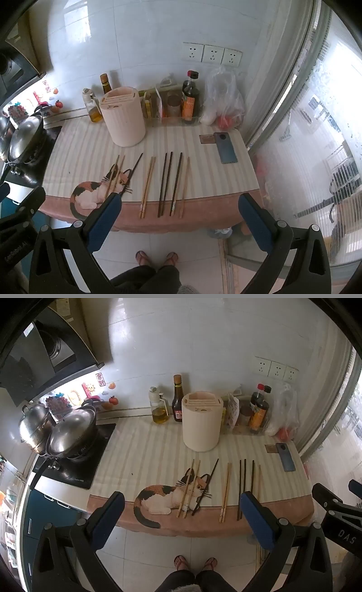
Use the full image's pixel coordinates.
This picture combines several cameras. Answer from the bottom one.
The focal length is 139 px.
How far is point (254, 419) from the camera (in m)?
0.56
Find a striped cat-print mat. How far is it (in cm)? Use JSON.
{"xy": [140, 456], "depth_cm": 56.8}
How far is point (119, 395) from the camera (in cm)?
65.3
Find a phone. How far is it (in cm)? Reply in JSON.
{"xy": [285, 457], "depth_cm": 50.7}
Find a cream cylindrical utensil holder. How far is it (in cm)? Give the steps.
Location: (201, 421)
Edges: (182, 422), (221, 421)
Span in pixels = √((221 − 182)² + (422 − 421)²) = 39 px
Actual span ≈ 13.9 cm
Depth = focal length × actual span ÷ span in pixels = 139 × 13.9 ÷ 39 = 49.5 cm
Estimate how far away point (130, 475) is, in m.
0.52
